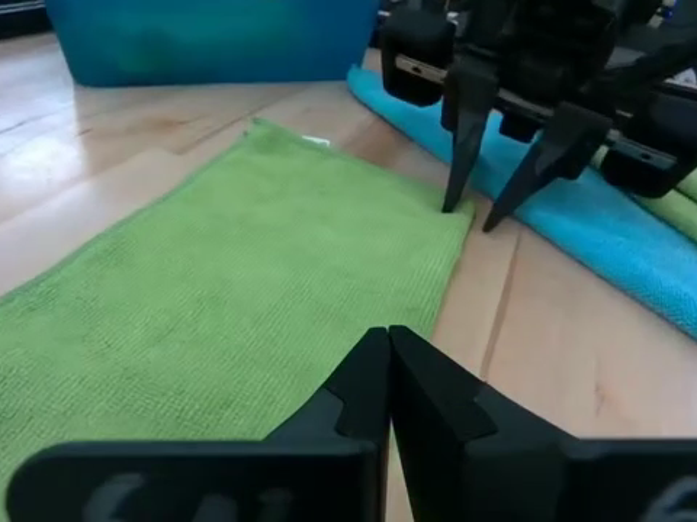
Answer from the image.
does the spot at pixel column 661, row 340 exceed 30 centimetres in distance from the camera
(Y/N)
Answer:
N
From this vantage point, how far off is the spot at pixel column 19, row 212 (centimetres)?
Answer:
about 22.0 centimetres
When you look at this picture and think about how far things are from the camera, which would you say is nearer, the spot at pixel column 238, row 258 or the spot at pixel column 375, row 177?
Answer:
the spot at pixel column 238, row 258
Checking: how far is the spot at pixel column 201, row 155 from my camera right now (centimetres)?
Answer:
about 28.7 centimetres
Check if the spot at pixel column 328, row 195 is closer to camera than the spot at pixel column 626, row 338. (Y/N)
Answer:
N
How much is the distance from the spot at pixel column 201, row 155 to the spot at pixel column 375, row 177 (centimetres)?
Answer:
about 10.8 centimetres
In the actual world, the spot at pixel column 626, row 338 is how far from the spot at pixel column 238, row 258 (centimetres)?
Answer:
about 17.8 centimetres
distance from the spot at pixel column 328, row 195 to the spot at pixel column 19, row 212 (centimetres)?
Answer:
about 15.5 centimetres
